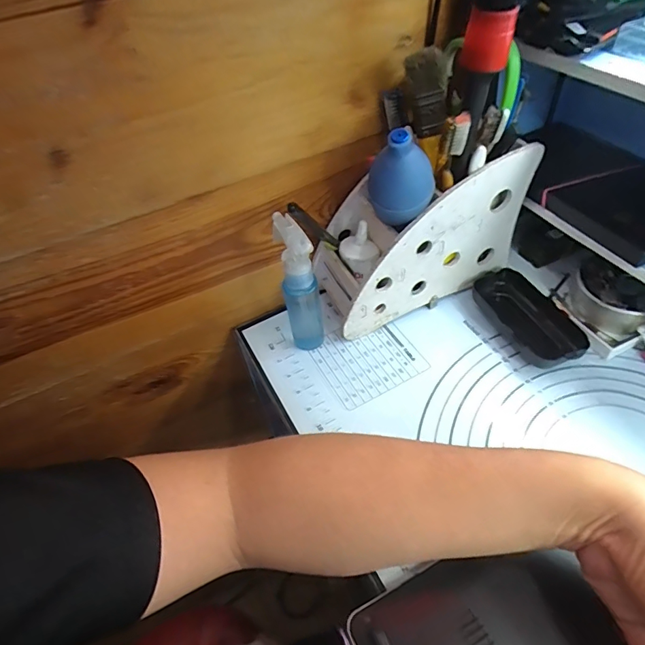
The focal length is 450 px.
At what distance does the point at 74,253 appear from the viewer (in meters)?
0.333

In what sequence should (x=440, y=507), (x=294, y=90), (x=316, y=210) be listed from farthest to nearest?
1. (x=316, y=210)
2. (x=294, y=90)
3. (x=440, y=507)

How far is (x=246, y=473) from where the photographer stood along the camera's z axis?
29.1cm

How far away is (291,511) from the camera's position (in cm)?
27.2

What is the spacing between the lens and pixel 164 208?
342mm

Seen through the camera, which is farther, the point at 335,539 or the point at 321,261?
the point at 321,261

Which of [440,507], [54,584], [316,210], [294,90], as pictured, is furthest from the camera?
[316,210]

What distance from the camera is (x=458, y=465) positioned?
25.7 cm

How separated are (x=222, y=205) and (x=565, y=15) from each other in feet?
0.897

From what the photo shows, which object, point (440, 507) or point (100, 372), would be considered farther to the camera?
point (100, 372)

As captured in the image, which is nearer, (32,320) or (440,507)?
(440,507)

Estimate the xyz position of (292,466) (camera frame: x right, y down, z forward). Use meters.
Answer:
(-0.019, 0.092, 0.287)

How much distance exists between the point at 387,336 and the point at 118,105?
28.3 cm

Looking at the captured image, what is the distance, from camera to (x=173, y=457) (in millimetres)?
298

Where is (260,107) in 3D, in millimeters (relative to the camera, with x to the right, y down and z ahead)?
(-44, -156, 325)

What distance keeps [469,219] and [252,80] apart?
202mm

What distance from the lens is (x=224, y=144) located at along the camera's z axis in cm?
33.2

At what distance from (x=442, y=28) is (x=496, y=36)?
3.23 inches

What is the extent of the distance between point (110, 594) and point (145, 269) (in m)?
0.231

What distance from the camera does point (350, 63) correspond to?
0.333m

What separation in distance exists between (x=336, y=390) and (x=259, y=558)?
5.94 inches

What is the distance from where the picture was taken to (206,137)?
32.5 centimetres

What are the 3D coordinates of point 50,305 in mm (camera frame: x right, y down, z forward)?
(-213, -13, 352)
